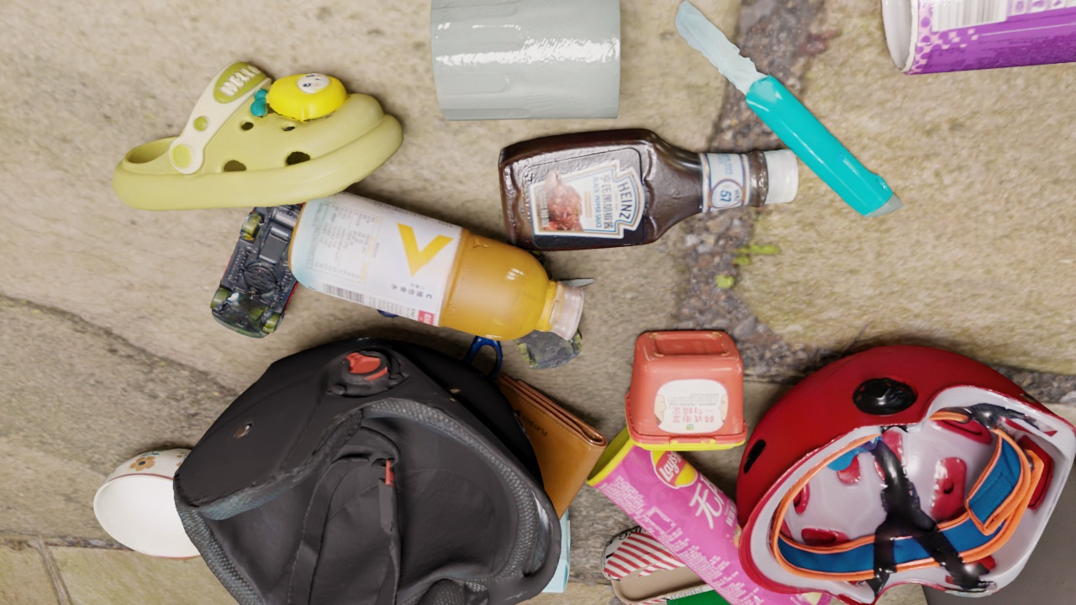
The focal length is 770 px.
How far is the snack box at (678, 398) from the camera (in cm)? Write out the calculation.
Endpoints: (625, 395), (743, 395)
True size ≈ 9.2 cm
Size in the image = 743 - 625 = 118 px
Distance = focal length × true size / size in the image = 770 × 9.2 / 118 = 60.0 cm
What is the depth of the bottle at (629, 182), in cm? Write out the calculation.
Endpoints: (501, 197), (797, 175)
True size ≈ 20.1 cm
Size in the image = √((797 - 501)² + (197 - 175)²) = 297 px
Distance = focal length × true size / size in the image = 770 × 20.1 / 297 = 52.1 cm
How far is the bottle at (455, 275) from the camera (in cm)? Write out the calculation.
Endpoints: (294, 229), (582, 313)
True size ≈ 19.8 cm
Size in the image = √((582 - 294)² + (313 - 229)²) = 300 px
Distance = focal length × true size / size in the image = 770 × 19.8 / 300 = 50.8 cm
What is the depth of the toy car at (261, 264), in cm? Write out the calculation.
Endpoints: (291, 204), (238, 333)
True size ≈ 10.1 cm
Size in the image = √((291 - 238)² + (333 - 204)²) = 139 px
Distance = focal length × true size / size in the image = 770 × 10.1 / 139 = 55.9 cm
